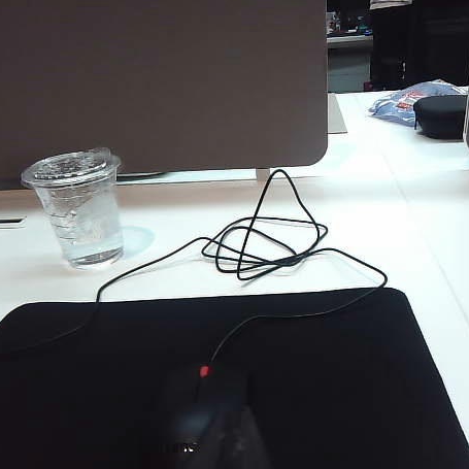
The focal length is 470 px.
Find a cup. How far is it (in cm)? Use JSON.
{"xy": [79, 208], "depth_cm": 46.9}
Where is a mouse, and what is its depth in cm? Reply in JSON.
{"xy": [203, 395], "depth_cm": 28.6}
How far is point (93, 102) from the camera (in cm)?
67.9
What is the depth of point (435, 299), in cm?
41.3
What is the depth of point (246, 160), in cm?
70.9
